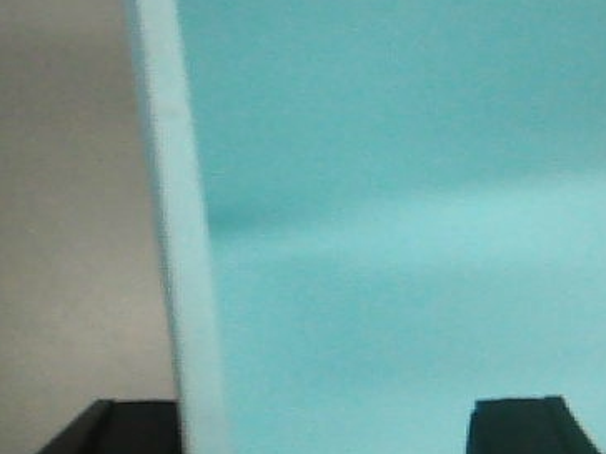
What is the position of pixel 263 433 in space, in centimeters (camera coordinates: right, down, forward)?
(-1.1, 6.1, 24.7)

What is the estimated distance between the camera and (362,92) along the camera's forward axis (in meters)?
0.22

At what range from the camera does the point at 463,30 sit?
21.2cm

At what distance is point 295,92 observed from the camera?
0.723 feet

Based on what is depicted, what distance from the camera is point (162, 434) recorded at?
0.10 m

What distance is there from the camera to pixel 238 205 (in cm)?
24.4

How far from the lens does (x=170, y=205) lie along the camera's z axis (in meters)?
0.10

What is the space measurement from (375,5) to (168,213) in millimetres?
122

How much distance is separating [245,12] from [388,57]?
38mm

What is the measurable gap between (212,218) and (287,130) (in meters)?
0.04

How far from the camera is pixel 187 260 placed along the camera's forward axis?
0.10 metres

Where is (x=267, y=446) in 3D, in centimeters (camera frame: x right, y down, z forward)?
(-1.0, 6.5, 24.8)

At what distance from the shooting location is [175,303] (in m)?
0.10

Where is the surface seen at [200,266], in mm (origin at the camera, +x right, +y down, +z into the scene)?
(-12, 5, 99)

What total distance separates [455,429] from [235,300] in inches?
2.89

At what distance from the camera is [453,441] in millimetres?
226
